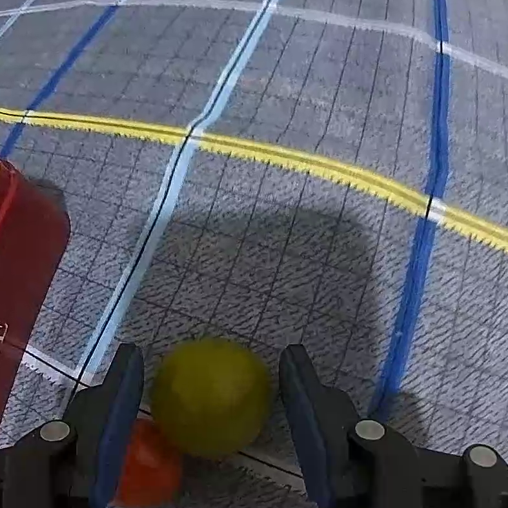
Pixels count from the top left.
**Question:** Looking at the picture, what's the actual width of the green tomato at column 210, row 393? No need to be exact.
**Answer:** about 3 cm

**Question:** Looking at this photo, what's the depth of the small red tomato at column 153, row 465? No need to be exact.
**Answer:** about 11 cm

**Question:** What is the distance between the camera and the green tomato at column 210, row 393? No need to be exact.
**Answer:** about 10 cm

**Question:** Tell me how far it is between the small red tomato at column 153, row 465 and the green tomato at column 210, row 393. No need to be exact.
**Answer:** about 3 cm

